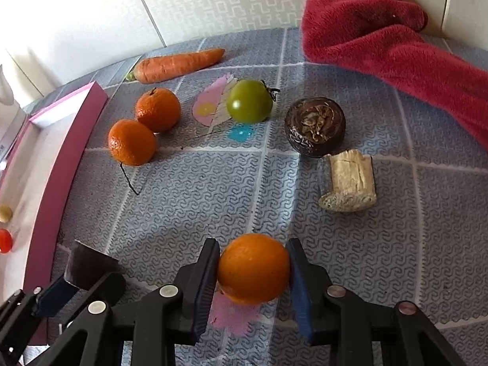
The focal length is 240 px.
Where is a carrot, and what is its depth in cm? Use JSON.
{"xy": [157, 69], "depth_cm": 22.4}
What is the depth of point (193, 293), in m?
0.078
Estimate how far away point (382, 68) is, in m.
0.154
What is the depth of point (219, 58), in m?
0.235
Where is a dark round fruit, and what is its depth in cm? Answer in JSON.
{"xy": [315, 121], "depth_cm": 14.3}
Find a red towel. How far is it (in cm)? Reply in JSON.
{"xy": [354, 26], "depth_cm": 15.4}
